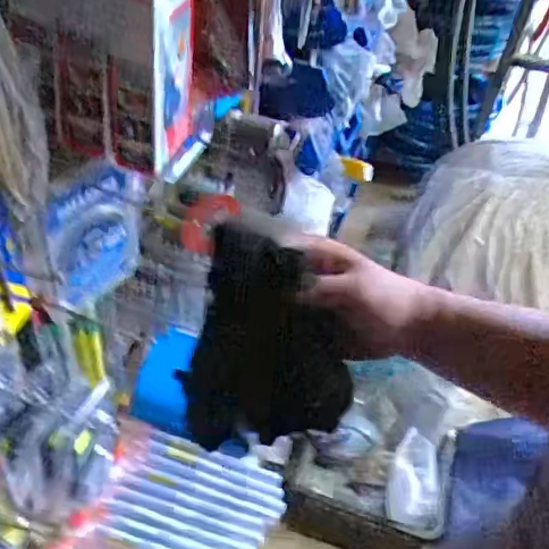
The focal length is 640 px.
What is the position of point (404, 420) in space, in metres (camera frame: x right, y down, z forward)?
(0.283, 0.315, 1.419)

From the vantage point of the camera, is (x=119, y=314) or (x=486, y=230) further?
(x=486, y=230)

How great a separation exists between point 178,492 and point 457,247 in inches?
36.34

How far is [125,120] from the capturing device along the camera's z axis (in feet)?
1.956

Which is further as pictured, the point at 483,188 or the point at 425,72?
the point at 425,72

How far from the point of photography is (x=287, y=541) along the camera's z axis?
1502mm

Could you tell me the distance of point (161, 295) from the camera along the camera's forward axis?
1104 mm

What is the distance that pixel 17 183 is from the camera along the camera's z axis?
1.896ft

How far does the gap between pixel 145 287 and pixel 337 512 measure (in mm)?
651

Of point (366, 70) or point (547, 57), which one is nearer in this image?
point (366, 70)

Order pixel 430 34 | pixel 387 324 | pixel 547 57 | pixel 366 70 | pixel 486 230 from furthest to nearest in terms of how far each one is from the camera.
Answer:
pixel 547 57, pixel 430 34, pixel 486 230, pixel 366 70, pixel 387 324

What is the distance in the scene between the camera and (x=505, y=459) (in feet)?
4.668

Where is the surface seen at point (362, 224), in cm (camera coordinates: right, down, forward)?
(33.8, -19.5, 245.2)

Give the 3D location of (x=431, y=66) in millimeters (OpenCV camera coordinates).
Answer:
(512, -678, 2045)

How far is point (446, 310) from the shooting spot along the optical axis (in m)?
0.463

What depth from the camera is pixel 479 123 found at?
2429 mm

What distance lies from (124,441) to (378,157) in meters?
1.460

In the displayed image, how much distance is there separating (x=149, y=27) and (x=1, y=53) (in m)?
0.120

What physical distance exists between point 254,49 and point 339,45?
50.6cm

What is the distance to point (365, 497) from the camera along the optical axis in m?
1.387

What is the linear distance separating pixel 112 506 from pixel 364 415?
576 millimetres

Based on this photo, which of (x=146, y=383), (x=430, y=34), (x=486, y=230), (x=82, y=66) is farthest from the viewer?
(x=430, y=34)

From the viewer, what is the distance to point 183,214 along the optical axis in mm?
1068
